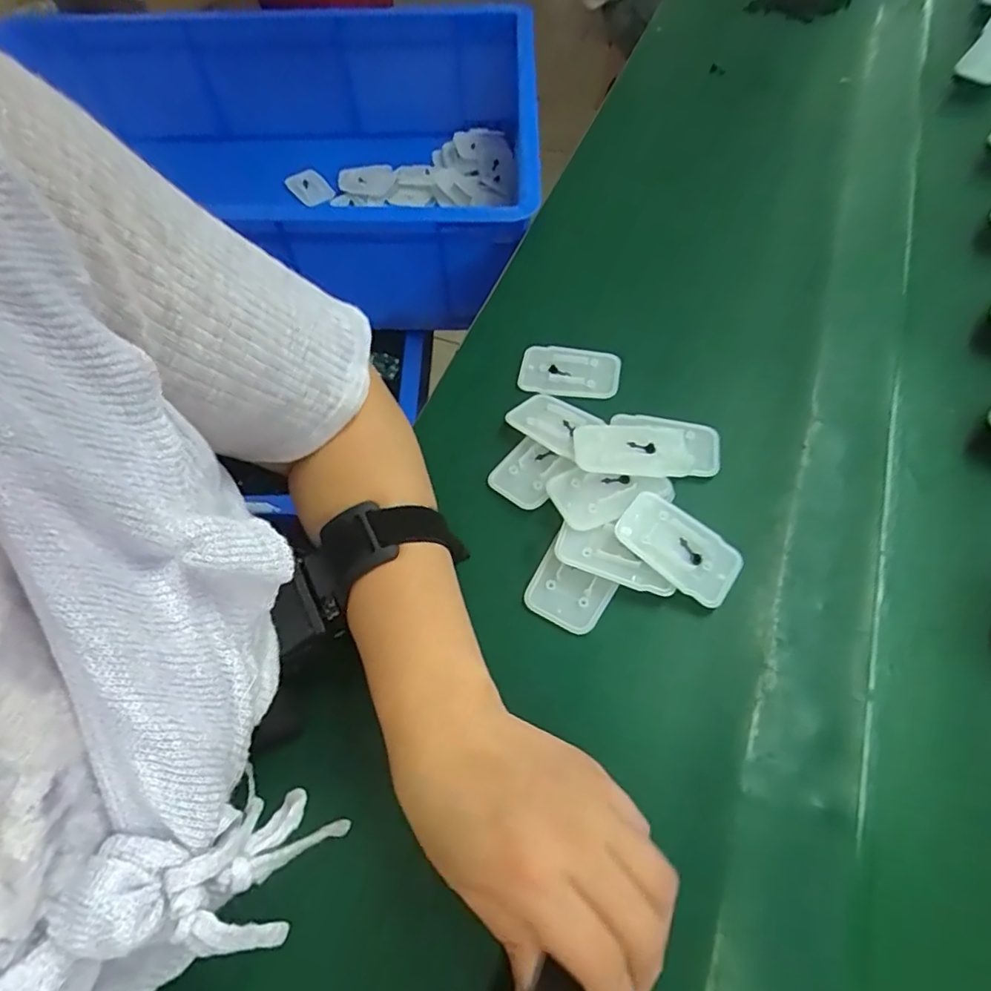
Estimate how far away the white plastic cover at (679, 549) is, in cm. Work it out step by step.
Endpoints: (625, 510), (732, 586)
Physical size: about 7.4 cm
Size in pixels = sqrt((732 - 625)^2 + (586 - 510)^2) = 131 px
Focal length: about 580 px
Distance from the camera = focal length * physical size / size in pixels = 580 * 7.4 / 131 = 32.8 cm
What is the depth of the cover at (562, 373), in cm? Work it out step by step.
Endpoints: (520, 366), (619, 380)
Physical size: about 7.2 cm
Size in pixels = sqrt((619 - 520)^2 + (380 - 366)^2) = 100 px
Distance from the camera = focal length * physical size / size in pixels = 580 * 7.2 / 100 = 41.8 cm
